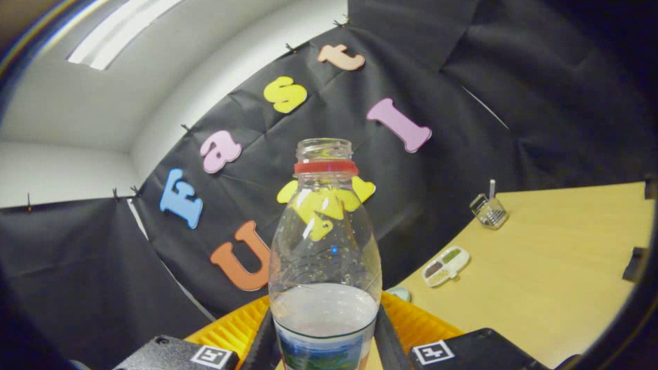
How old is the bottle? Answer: The photo can't show how old the bottle is.
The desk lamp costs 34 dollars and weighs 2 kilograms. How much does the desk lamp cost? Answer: The desk lamp costs 34 dollars.
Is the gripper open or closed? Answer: Closed around a bottle
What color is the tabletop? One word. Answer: Yellow
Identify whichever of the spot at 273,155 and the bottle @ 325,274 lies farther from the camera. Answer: The spot at 273,155
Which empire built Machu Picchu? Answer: The Inca Empire
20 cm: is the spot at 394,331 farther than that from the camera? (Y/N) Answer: N
